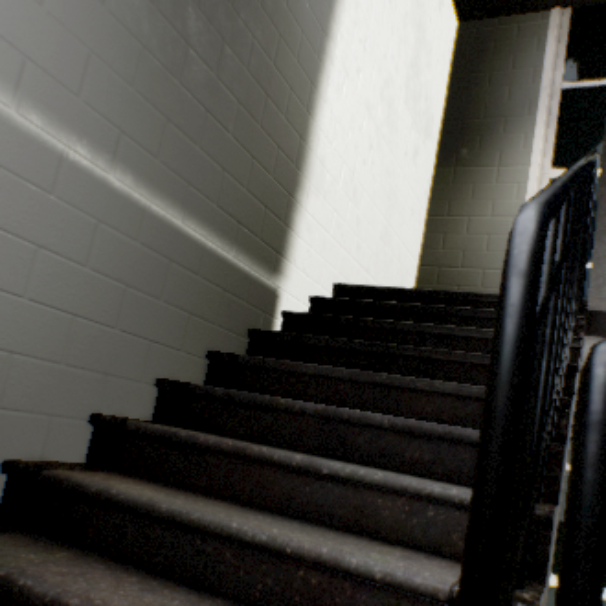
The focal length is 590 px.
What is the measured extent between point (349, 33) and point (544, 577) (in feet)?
11.1

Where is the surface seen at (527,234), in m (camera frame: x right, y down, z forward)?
(0.30, -0.09, 0.78)

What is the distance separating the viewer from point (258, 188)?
9.63ft

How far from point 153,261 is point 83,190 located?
41 centimetres

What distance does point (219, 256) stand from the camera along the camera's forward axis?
268cm

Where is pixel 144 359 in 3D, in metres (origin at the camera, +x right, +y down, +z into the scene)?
(-0.62, 0.22, 2.27)

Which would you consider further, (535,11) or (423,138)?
(535,11)

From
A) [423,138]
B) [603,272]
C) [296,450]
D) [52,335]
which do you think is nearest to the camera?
[52,335]

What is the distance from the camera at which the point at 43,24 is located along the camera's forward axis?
1.80 metres

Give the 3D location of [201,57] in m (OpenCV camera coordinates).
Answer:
(-0.42, -0.99, 2.47)

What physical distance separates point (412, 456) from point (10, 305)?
51.8 inches

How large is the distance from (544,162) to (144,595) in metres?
5.35

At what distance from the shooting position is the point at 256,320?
118 inches

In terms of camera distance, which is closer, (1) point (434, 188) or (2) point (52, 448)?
(2) point (52, 448)

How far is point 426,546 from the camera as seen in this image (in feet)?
4.90

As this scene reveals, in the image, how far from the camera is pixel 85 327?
78.8 inches

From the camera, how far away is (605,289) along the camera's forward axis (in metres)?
3.04

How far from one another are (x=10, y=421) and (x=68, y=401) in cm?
22

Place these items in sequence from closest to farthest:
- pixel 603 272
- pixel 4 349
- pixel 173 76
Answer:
pixel 4 349
pixel 173 76
pixel 603 272

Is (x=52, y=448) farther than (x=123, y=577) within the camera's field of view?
Yes

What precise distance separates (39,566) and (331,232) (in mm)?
2754

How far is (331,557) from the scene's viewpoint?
1.26m

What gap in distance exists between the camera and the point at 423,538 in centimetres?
150
